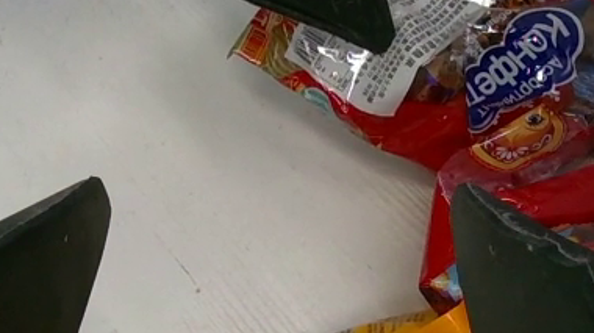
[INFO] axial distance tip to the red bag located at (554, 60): 0.090 meters
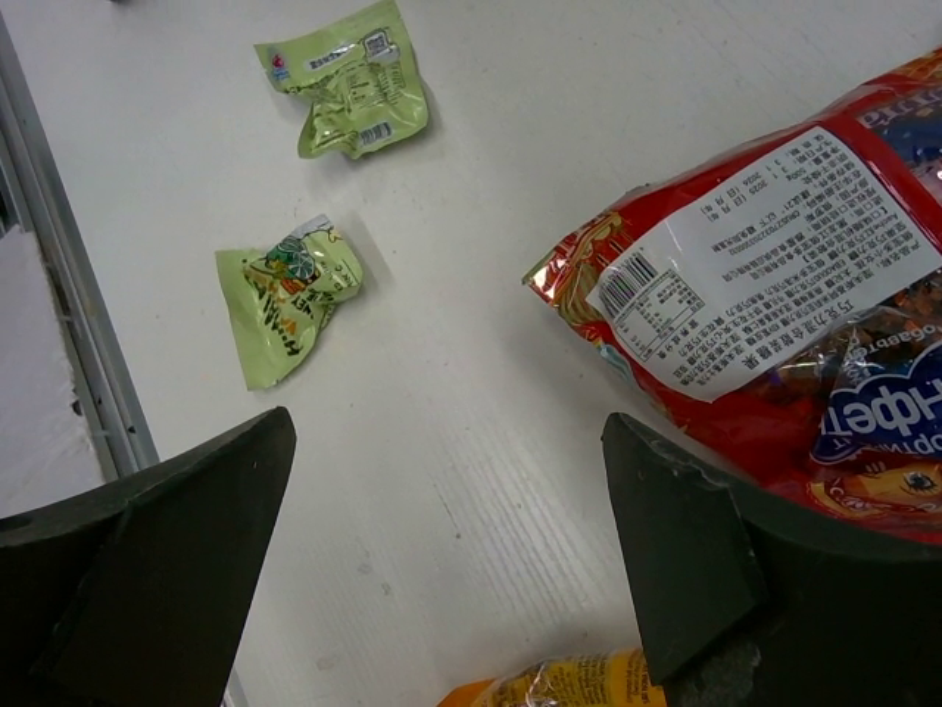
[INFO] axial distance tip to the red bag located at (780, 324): 0.040 meters
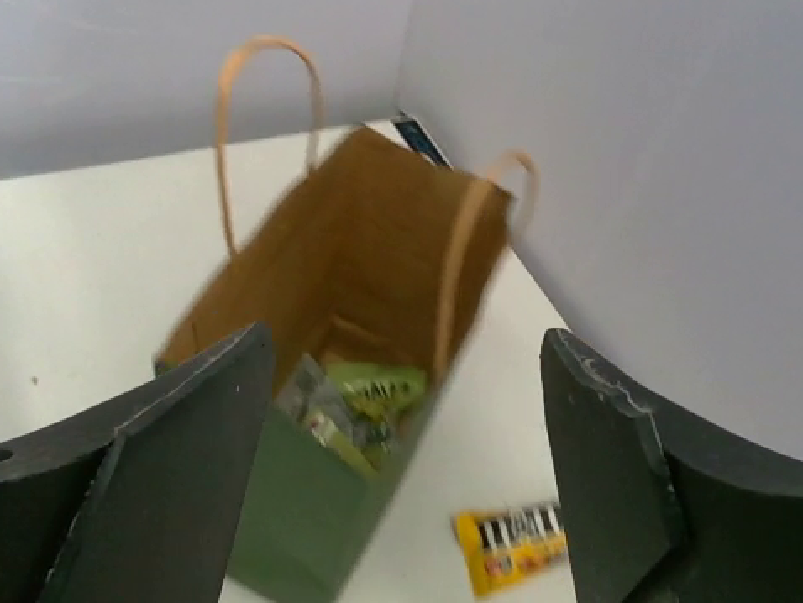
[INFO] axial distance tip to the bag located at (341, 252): 0.249 meters
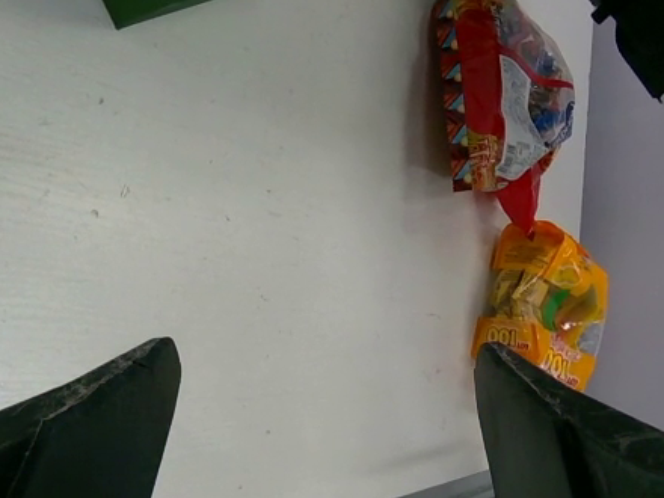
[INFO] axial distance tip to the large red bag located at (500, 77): 0.337 meters
